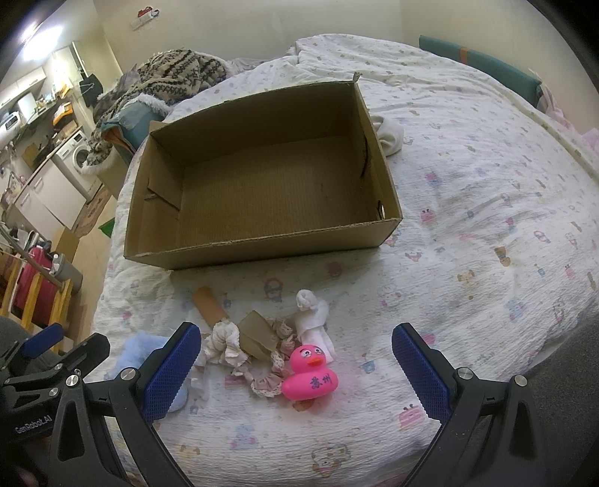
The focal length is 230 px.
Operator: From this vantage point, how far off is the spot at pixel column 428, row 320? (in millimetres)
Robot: It's about 185 mm away.
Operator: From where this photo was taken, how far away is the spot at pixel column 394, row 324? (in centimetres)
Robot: I'd estimate 19.2 cm.
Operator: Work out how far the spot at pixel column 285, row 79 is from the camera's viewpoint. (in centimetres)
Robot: I'd estimate 69.4 cm.
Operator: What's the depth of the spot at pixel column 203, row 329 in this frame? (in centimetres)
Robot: Estimated at 23.6 cm.
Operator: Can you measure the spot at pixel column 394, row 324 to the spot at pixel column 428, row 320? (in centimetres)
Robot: approx 3.4 cm
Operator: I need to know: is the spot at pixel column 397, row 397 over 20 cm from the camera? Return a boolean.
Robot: false
